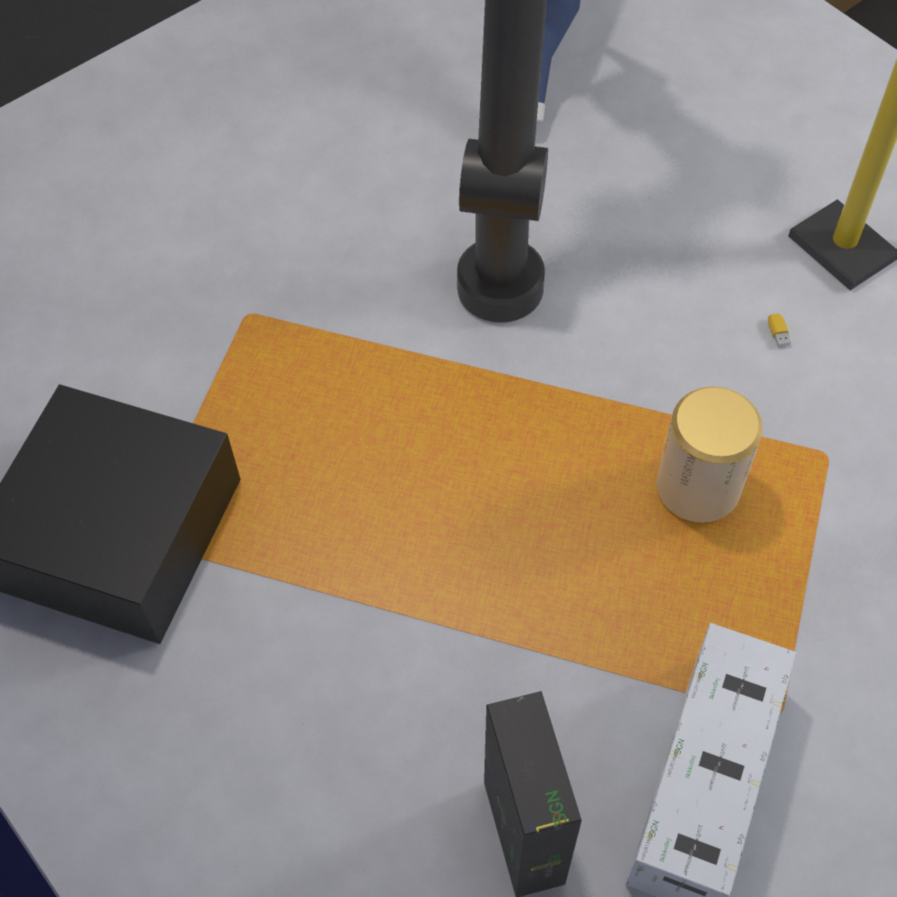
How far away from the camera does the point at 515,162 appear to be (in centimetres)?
112.8

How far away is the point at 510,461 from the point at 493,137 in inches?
11.22

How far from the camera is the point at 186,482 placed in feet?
3.606

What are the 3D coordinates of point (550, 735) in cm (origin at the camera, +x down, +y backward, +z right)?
(19.1, -88.7, 6.8)

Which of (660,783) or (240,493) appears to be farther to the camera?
(240,493)

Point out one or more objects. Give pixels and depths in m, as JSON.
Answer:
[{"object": "plug", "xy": [779, 329], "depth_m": 1.259}, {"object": "can", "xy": [708, 454], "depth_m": 1.071}]

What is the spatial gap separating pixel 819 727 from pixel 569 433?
1.101ft

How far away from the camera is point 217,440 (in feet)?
3.674

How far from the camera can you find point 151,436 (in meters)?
1.123

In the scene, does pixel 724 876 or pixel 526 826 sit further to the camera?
pixel 724 876

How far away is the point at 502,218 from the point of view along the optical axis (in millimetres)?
1174

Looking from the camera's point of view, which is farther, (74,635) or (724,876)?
(74,635)

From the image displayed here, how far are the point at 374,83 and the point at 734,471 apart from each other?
24.98 inches

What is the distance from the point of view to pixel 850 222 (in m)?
1.271

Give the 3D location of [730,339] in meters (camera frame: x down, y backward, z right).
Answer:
(-0.104, -1.266, 0.268)

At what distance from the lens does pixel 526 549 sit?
1152 millimetres

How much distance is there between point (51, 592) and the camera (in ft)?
3.578

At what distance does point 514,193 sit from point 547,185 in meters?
0.242
